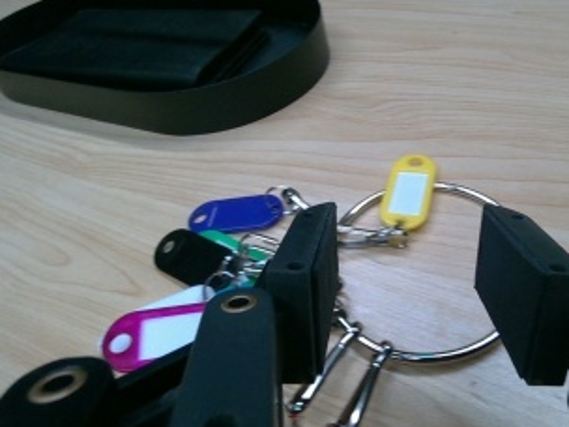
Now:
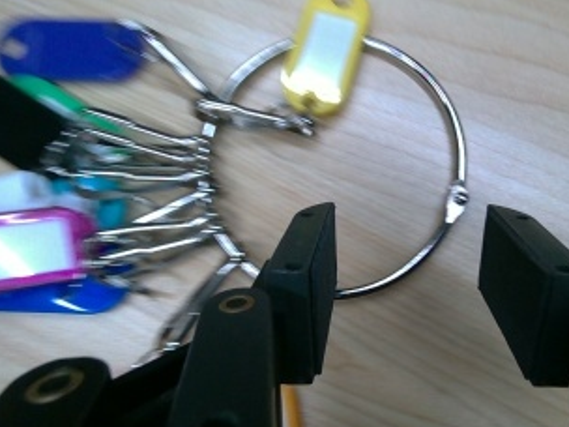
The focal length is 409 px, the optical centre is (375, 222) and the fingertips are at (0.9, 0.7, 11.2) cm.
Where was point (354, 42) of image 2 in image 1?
[428, 184]
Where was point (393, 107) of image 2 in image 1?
[463, 222]
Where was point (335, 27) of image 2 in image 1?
[413, 178]
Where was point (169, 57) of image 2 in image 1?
[301, 205]
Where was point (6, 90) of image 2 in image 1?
[193, 238]
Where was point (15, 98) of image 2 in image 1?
[199, 241]
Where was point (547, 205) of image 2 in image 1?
out of view
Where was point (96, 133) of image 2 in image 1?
[250, 257]
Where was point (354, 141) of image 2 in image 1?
[436, 247]
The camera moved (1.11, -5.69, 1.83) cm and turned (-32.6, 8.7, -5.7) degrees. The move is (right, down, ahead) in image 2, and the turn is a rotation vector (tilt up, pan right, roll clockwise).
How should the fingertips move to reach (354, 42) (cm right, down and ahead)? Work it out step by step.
Match in image 1: (428, 184)
Lens distortion: small
Without the rotation = (428, 184) rotated by (32.6, -8.7, 5.7) degrees = (388, -90)
Shift in y = -90 - 42 = -132 px
Pixels from centre = -90 - 222 = -312 px
Depth = (focal length * move down - pixels from centre * move ahead) / shift = (409 * (-5.69) - (-312) * 1.83) / (-132) = (-2327.21 - (-570.96)) / (-132) = -1756.25 / (-132) = 13.3 cm
Right of the camera = (x - centre x) * depth / focal length = (354 - 375) * 13.3 / 409 = -0.7 cm
Down from the camera = (y - centre y) * depth / focal length = (42 - 222) * 13.3 / 409 = -5.9 cm
Offset = (right, down, depth) - fingertips = (-0.7, -5.9, 13.3) - (0.9, 0.7, 11.2) = (-1.6, -6.6, 2.1) cm
Between the fingers? no
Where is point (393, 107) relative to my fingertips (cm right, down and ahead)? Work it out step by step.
Match in image 1: (463, 222)
Lens distortion: small
Without the rotation = (463, 222) rotated by (32.6, -8.7, 5.7) degrees = (420, -29)
Shift in y = -29 - 107 = -136 px
Pixels from centre = -29 - 222 = -251 px
Depth = (focal length * move down - pixels from centre * move ahead) / shift = (409 * (-5.69) - (-251) * 1.83) / (-136) = (-2327.21 - (-459.33)) / (-136) = -1867.88 / (-136) = 13.7 cm
Right of the camera = (x - centre x) * depth / focal length = (393 - 375) * 13.7 / 409 = 0.6 cm
Down from the camera = (y - centre y) * depth / focal length = (107 - 222) * 13.7 / 409 = -3.9 cm
Offset = (right, down, depth) - fingertips = (0.6, -3.9, 13.7) - (0.9, 0.7, 11.2) = (-0.3, -4.6, 2.5) cm
Between the fingers? no
